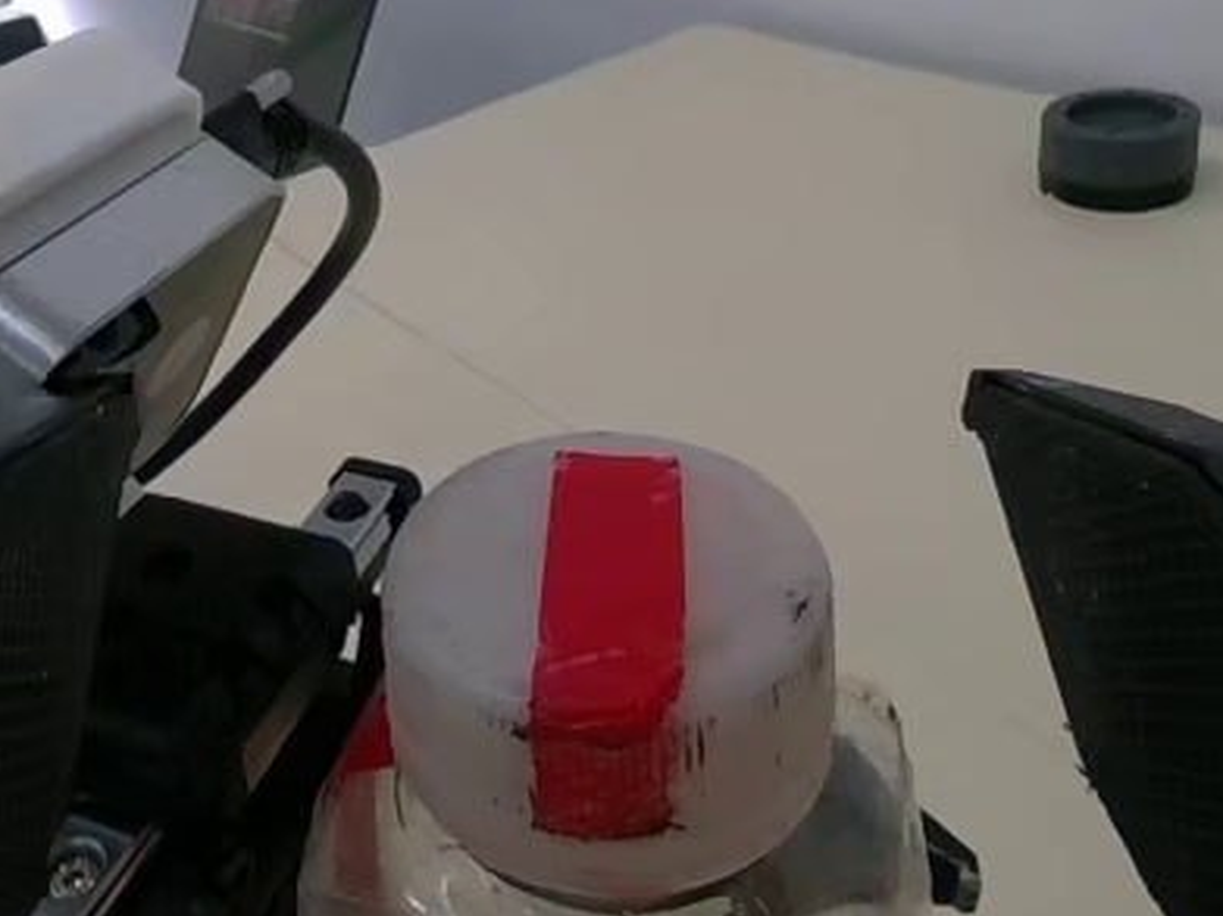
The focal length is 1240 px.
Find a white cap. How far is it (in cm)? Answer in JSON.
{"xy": [611, 670], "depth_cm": 8.9}
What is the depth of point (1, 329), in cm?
10.7
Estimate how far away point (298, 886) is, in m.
0.13
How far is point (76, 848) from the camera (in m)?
0.12
